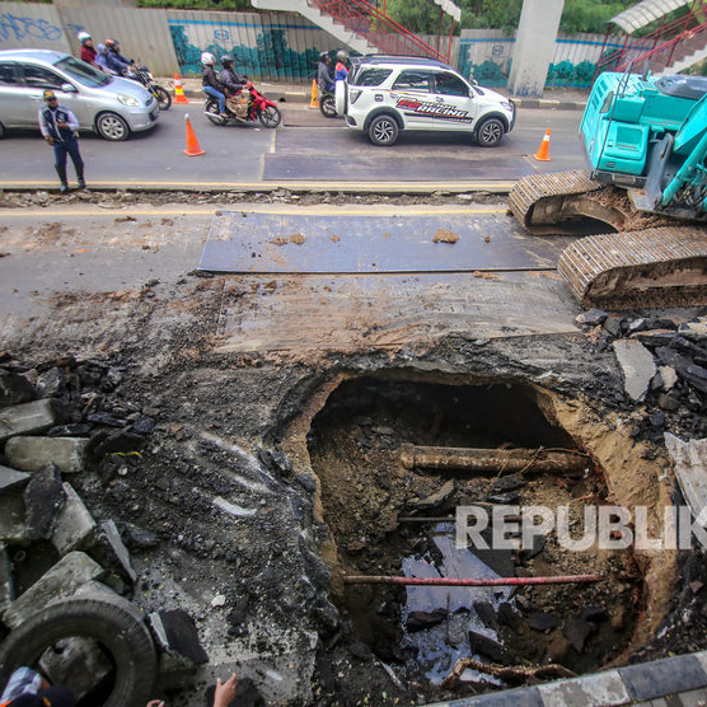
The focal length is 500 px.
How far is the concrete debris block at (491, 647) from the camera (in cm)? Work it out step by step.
Edges: (468, 637), (510, 656)
Physical size: about 36.9 cm
Size in pixels = sqrt((510 - 468)^2 + (656 - 637)^2) = 46 px
Distance = focal length * physical size / size in pixels = 500 * 36.9 / 46 = 401.1 cm
